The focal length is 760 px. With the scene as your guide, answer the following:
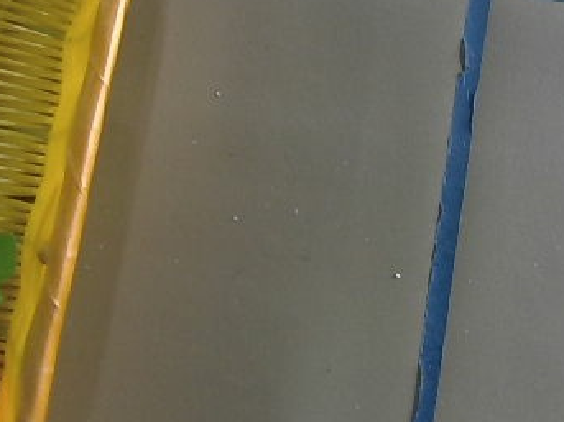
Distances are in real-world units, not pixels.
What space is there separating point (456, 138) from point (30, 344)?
19.5 cm

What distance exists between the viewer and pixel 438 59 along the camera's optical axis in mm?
339

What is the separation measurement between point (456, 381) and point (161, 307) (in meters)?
0.136

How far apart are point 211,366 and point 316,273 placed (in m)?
0.063

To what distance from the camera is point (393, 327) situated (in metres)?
0.344

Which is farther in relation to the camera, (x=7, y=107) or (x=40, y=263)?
(x=7, y=107)

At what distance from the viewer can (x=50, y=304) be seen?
0.290 metres

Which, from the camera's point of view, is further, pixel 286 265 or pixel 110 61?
pixel 286 265

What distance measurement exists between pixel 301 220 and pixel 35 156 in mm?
122

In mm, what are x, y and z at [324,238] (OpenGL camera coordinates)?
(19, -13, -346)

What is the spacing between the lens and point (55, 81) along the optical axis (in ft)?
1.146

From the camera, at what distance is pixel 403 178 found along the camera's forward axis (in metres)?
0.342

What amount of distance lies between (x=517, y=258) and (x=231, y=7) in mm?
174

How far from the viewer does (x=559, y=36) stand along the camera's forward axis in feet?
1.096

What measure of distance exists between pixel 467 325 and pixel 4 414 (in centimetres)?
19.5

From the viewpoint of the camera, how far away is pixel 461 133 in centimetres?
34.0

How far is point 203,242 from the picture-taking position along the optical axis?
0.350m

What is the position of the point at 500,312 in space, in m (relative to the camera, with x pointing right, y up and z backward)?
(0.098, -0.046, -0.340)

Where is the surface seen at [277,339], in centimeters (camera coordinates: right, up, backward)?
(-0.2, -5.7, -34.9)

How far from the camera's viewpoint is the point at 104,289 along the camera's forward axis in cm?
35.4

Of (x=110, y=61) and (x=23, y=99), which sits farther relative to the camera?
(x=23, y=99)
